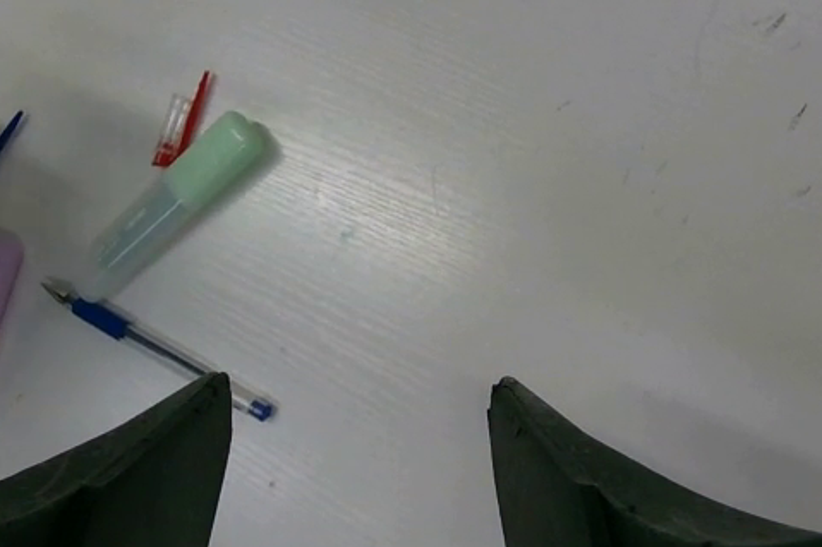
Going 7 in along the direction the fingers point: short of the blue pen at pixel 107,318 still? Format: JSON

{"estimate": false}

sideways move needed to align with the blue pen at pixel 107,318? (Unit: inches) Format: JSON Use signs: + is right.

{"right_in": -5.1}

